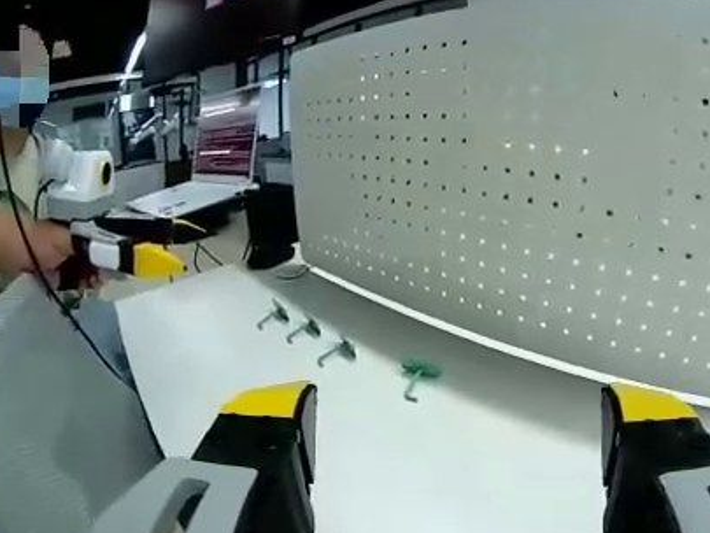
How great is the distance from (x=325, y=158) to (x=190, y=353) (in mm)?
332

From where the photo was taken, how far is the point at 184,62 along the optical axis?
788 mm

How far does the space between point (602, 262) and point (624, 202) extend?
0.195ft

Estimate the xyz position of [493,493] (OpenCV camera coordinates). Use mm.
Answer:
(89, 175, 228)

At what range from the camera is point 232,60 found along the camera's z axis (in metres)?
0.730

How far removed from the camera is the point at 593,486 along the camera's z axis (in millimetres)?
203

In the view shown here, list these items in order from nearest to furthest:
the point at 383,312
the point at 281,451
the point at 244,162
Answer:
1. the point at 281,451
2. the point at 383,312
3. the point at 244,162

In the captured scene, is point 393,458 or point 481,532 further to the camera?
point 393,458

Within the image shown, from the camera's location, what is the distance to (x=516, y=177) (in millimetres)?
316

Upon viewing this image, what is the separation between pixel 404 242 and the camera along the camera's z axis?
0.457m

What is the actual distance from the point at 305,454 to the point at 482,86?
33.8 cm

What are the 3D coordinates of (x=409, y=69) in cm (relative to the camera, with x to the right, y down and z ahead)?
(5.2, -21.8, 36.8)

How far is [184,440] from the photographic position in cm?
30.1

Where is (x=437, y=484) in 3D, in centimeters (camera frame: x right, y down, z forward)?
(5.1, 17.0, 24.6)

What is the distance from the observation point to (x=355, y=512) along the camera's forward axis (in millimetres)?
231

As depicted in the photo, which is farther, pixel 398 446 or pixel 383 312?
pixel 383 312

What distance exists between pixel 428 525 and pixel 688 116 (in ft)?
1.186

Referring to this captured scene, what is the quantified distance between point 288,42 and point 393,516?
75.6 cm

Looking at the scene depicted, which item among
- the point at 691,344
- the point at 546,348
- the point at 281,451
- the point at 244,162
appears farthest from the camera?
the point at 244,162

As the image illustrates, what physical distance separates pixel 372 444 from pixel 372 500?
0.196ft

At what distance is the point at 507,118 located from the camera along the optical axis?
0.302 metres

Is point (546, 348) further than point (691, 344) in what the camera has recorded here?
Yes

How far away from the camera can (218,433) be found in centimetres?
8.8
